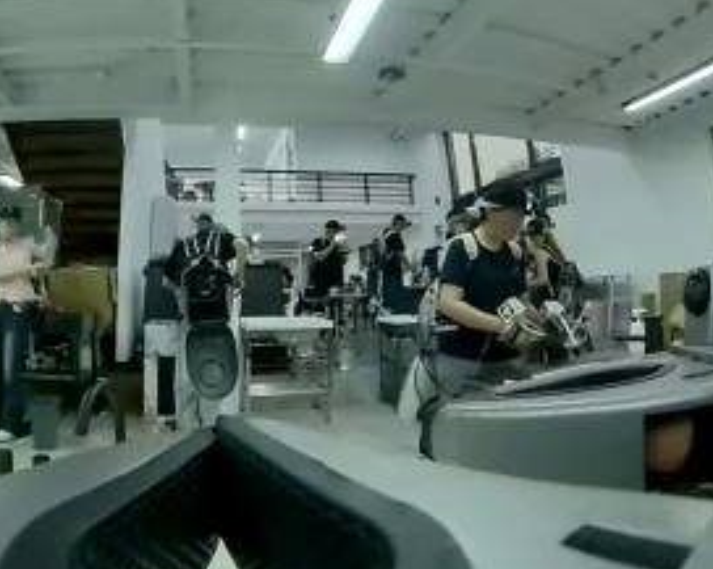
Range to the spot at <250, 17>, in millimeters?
2260 millimeters

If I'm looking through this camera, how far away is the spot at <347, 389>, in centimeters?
400.2 centimeters

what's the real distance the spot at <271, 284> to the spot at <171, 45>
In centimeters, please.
221.5 centimeters

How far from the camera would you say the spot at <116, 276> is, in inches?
119.6 inches

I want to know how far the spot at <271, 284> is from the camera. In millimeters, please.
3598 millimeters

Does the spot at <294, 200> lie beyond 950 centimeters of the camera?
nope

